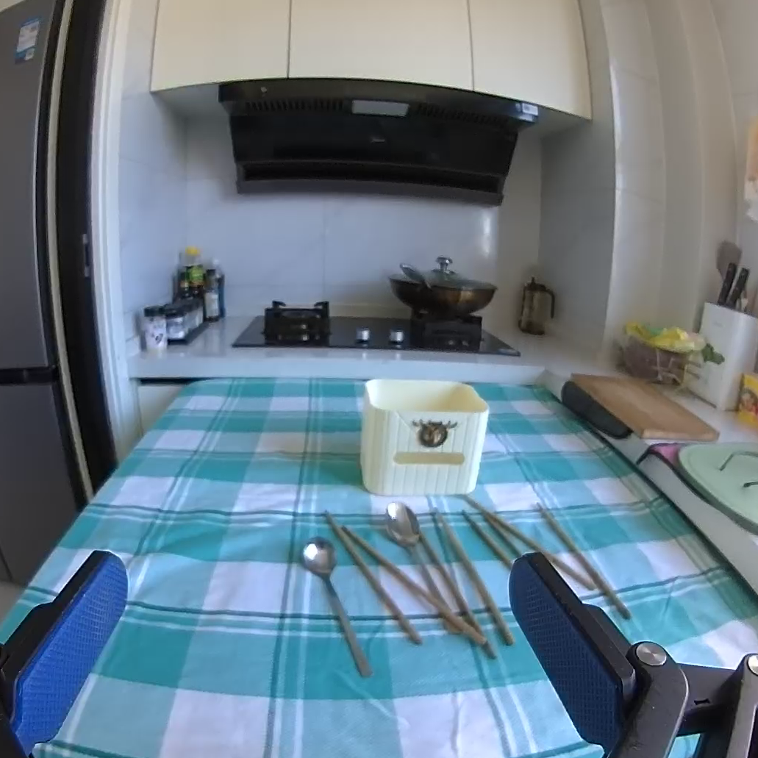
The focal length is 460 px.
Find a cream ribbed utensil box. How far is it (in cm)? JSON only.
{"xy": [424, 432], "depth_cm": 57.1}
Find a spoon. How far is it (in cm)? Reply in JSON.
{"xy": [318, 555], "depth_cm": 47.1}
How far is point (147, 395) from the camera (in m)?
1.08
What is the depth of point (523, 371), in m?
1.03
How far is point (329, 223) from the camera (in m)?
1.44
